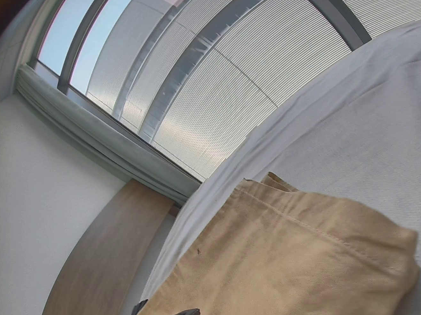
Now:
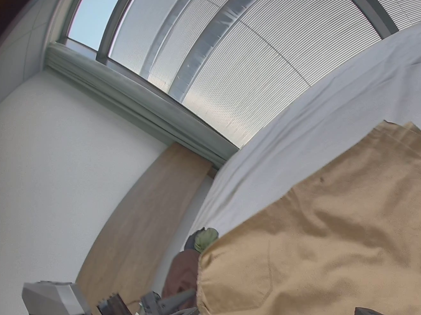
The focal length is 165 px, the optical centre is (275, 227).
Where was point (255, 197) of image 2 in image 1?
hidden
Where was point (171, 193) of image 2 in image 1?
[126, 240]
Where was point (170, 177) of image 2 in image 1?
[124, 221]
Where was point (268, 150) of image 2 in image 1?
[215, 198]
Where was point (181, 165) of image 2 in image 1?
[138, 206]
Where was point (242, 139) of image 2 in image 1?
[204, 174]
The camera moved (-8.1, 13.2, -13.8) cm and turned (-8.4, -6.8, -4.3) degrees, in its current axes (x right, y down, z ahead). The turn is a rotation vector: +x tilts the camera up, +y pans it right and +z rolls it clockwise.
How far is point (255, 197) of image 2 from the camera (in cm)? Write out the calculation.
Match in image 1: hidden, so can't triangulate
Depth ≈ 45.5 cm
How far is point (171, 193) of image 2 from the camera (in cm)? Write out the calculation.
Match in image 1: (126, 240)
Lens distortion: too large to triangulate
Depth ≈ 101.7 cm
